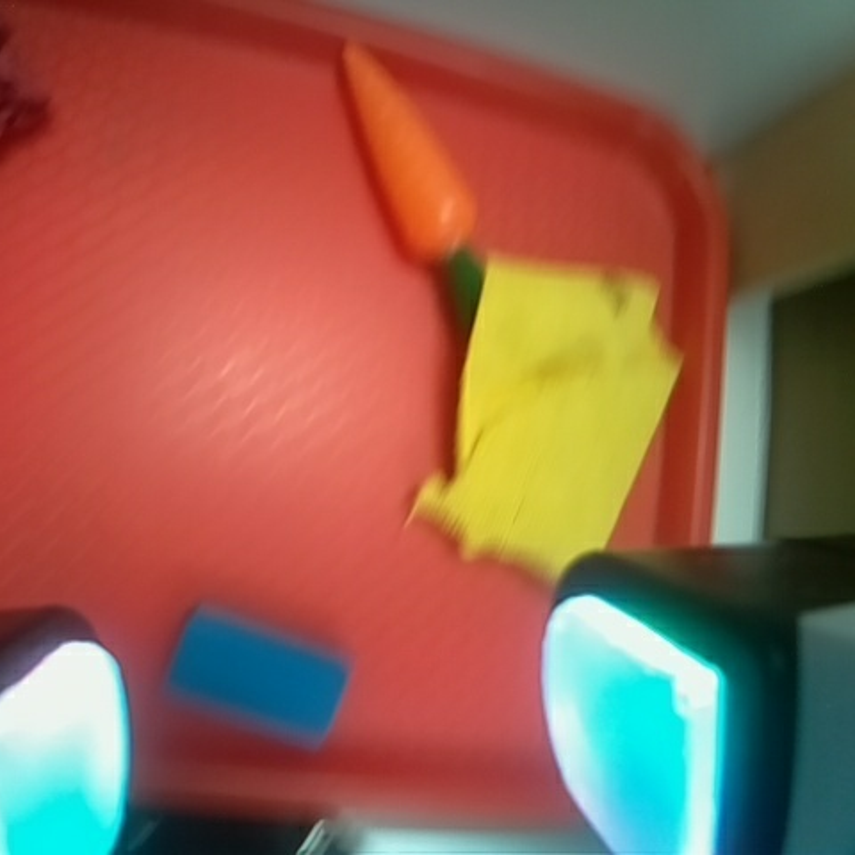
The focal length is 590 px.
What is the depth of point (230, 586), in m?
0.216
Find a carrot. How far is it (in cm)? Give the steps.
Position in the image: (431, 203)
Edge pixels: (373, 163), (434, 133)
Size in the image = sqrt((434 - 373)^2 + (163 - 133)^2) = 68 px
Real size: about 2.7 cm
Depth = focal length * real size / size in the image = 590 * 2.7 / 68 = 23.4 cm
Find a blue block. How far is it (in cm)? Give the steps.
Position in the image: (241, 668)
Edge pixels: (179, 648), (337, 708)
Size in the image = sqrt((337 - 179)^2 + (708 - 648)^2) = 169 px
Real size: about 6.1 cm
Depth = focal length * real size / size in the image = 590 * 6.1 / 169 = 21.3 cm
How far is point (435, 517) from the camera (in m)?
0.235
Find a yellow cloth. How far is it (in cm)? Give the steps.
Position in the image: (570, 373)
Edge pixels: (510, 558), (596, 271)
Size in the image = sqrt((596 - 510)^2 + (558 - 271)^2) = 300 px
Real size: about 12.3 cm
Depth = focal length * real size / size in the image = 590 * 12.3 / 300 = 24.2 cm
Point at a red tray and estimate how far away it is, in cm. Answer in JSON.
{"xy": [130, 364], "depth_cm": 21.5}
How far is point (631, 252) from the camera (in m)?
0.266
